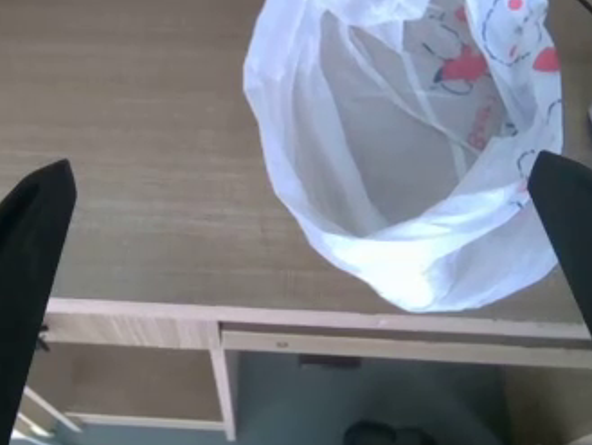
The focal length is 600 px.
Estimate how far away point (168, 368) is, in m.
1.005
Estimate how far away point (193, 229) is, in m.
0.464
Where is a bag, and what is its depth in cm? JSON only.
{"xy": [402, 72], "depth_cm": 55.0}
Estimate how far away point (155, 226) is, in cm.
46.6
